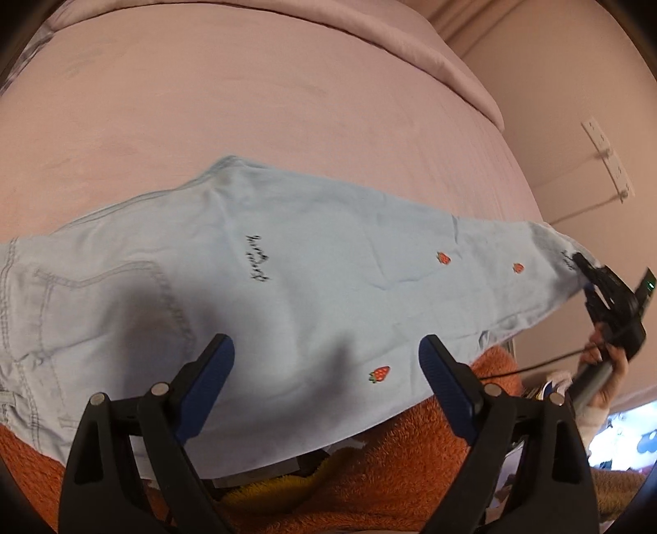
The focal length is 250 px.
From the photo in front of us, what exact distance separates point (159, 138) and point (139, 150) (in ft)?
0.068

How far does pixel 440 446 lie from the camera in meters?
0.205

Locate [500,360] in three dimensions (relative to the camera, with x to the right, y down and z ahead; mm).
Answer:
(223, 116, 252)

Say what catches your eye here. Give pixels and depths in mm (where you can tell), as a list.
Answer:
- folded pink blanket [411, 54]
- orange fleecy fabric [390, 464]: 212 mm
- pink bed [288, 103]: 232 mm

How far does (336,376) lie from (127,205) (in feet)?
0.591

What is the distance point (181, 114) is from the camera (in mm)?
170

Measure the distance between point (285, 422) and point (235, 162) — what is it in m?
0.177

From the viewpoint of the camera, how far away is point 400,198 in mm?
251

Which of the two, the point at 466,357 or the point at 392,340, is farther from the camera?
the point at 466,357

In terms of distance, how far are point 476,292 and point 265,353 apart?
0.254 m

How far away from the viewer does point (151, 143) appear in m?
0.151

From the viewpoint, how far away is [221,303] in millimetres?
138

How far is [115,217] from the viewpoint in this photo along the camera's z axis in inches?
4.50

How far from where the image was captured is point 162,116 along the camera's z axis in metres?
0.161

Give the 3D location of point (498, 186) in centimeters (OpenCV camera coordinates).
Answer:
(37.8, -18.5, 43.9)

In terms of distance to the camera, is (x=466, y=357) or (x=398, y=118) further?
(x=398, y=118)

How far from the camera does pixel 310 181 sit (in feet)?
0.652

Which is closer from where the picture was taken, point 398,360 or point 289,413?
point 289,413
